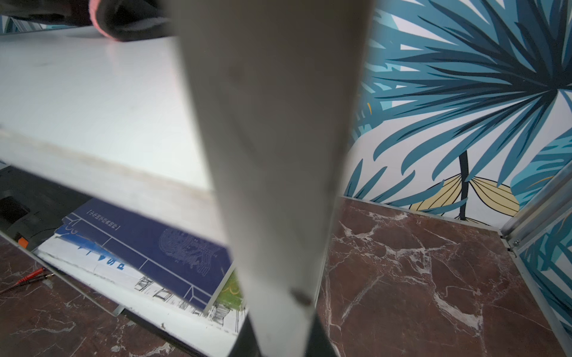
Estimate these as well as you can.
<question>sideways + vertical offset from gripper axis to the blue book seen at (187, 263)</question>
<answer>8.1 cm left and 5.2 cm down</answer>
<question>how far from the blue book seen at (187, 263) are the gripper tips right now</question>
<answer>approx. 11.3 cm</answer>
